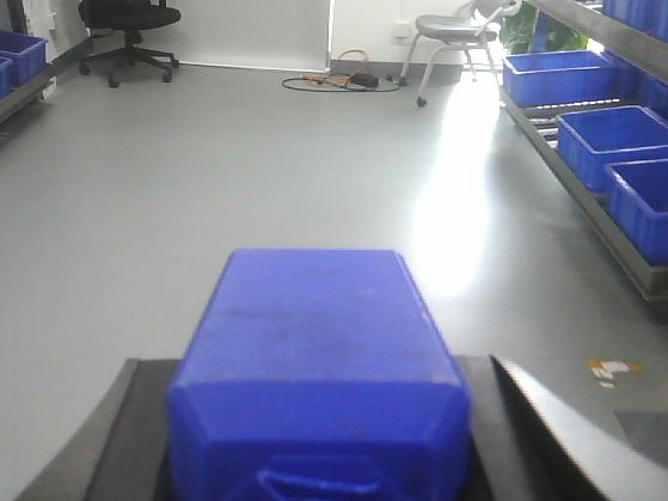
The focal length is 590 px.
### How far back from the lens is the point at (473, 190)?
2.52 m

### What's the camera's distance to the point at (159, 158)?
2.64 m

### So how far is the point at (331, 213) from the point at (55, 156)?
1.29 m

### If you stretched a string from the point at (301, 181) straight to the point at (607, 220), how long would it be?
1.19 m

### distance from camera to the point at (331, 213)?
2.28 m

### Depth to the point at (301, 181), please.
2.52 m

